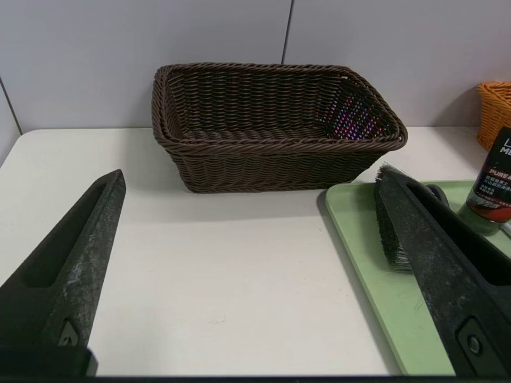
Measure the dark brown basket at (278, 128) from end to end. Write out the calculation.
Actual size ≈ 29.6 cm
Edges: (152, 127), (405, 127)
Size in the image = 405 − 152 = 253 px
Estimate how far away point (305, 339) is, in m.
0.31
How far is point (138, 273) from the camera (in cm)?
35.3
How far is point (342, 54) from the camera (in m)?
0.51
